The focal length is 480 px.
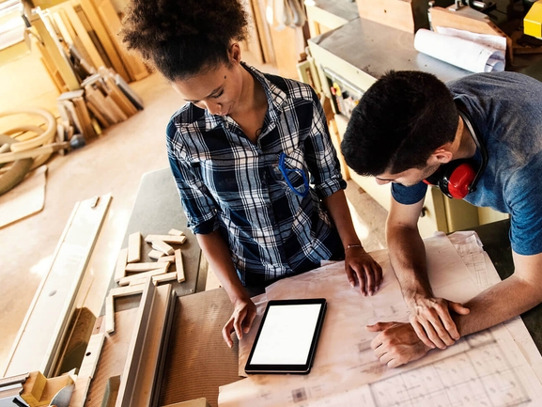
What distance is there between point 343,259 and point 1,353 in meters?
2.33

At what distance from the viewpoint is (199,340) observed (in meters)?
1.19

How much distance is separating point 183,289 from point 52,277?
0.59m

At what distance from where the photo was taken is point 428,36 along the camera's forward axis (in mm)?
1717

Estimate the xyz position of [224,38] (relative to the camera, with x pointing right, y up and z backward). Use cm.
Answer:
(-10, 34, -100)

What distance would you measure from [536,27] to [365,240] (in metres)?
1.48

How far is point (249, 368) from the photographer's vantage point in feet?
3.44

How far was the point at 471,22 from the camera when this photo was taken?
160 centimetres

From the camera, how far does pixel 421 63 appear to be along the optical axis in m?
1.75

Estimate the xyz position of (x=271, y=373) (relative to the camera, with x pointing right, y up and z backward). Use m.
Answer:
(0.00, -0.36, -1.03)

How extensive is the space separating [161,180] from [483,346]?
1.48 meters

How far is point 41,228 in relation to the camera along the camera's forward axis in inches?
146

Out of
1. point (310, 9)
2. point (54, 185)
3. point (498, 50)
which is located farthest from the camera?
point (54, 185)

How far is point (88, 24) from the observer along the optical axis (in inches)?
196

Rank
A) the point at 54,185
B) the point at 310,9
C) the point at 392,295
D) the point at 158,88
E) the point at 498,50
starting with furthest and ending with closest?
the point at 158,88 → the point at 54,185 → the point at 310,9 → the point at 498,50 → the point at 392,295

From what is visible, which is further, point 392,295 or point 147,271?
point 147,271

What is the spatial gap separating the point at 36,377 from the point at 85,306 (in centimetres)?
45

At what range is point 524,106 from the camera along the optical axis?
37.9 inches

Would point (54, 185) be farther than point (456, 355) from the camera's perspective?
Yes

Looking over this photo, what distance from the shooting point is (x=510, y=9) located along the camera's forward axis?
5.48 feet

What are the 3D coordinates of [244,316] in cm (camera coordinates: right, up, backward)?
(-6, -27, -116)

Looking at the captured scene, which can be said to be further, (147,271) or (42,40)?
(42,40)

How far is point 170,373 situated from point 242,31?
791mm
